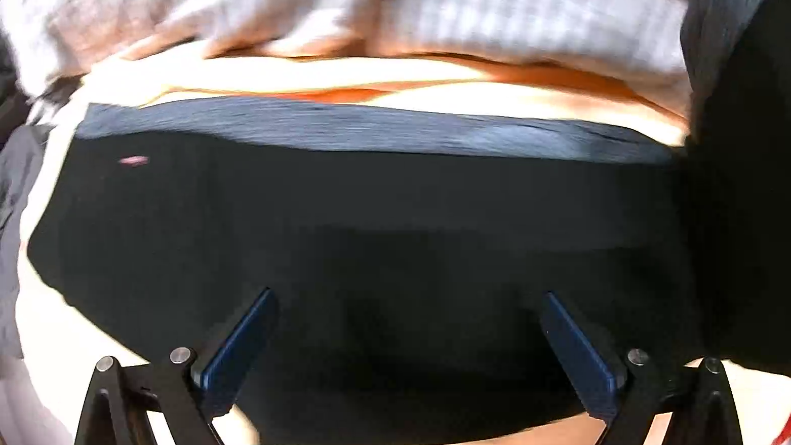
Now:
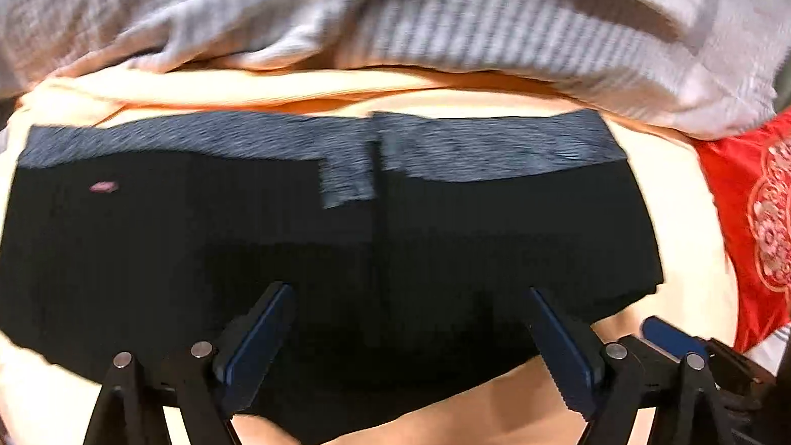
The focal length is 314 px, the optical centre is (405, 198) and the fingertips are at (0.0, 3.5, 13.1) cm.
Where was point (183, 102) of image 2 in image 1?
[220, 87]
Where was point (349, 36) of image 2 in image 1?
[375, 19]
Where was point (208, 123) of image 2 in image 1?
[227, 108]
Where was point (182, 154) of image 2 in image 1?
[197, 137]
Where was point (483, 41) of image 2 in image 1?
[524, 21]
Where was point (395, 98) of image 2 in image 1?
[433, 89]
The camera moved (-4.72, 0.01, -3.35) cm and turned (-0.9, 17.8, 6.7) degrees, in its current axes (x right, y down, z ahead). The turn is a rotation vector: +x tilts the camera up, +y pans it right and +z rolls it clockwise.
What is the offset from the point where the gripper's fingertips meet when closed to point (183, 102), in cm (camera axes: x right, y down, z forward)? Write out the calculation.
Same point in image 1: (220, 87)
Lens distortion: large, but it has little effect on this depth
Corrected for the turn = (220, 87) rotated by (0.9, -17.8, -6.7) degrees = (33, 83)
Disparity in x = 33 - 183 = -150 px
Pixels from centre = 33 - 405 = -372 px
Depth = (focal length * move right - pixels from centre * move ahead) / disparity = (314 * (-4.72) - (-372) * (-3.35)) / (-150) = (-1482.08 - 1246.2) / (-150) = -2728.28 / (-150) = 18.2 cm
Right of the camera: about -16.5 cm
Down from the camera: about -7.1 cm
From the fingertips = (right, down, depth) - fingertips = (-16.5, -7.1, 18.2) - (0.0, 3.5, 13.1) = (-16.5, -10.6, 5.1) cm
If I closed now, would that point be between the fingertips? no
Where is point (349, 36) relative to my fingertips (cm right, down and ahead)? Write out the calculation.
Same point in image 1: (375, 19)
Lens distortion: large, but it has little effect on this depth
Corrected for the turn = (375, 19) rotated by (0.9, -17.8, -6.7) degrees = (245, 6)
Disparity in x = 245 - 349 = -104 px
Pixels from centre = 245 - 405 = -160 px
Depth = (focal length * move right - pixels from centre * move ahead) / disparity = (314 * (-4.72) - (-160) * (-3.35)) / (-104) = (-1482.08 - 536) / (-104) = -2018.08 / (-104) = 19.4 cm
Right of the camera: about -3.9 cm
Down from the camera: about -11.2 cm
From the fingertips = (right, down, depth) - fingertips = (-3.9, -11.2, 19.4) - (0.0, 3.5, 13.1) = (-3.9, -14.7, 6.3) cm
If I closed now, would that point be between the fingertips? no
